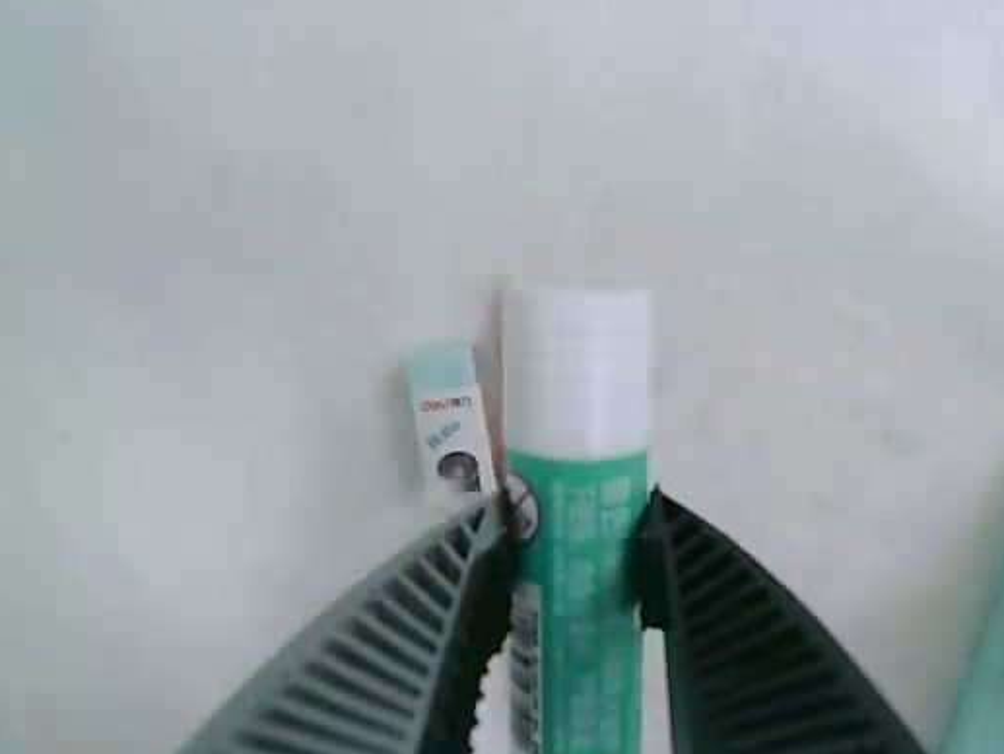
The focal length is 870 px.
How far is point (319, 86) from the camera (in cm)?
20.3
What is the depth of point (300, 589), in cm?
22.3
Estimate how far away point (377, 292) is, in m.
0.210
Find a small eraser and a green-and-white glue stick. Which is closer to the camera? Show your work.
Small eraser: at (441, 416), depth ≈ 21.0 cm
Green-and-white glue stick: at (575, 560), depth ≈ 12.7 cm
Depths: 12.7 < 21.0
Closer to the camera: green-and-white glue stick
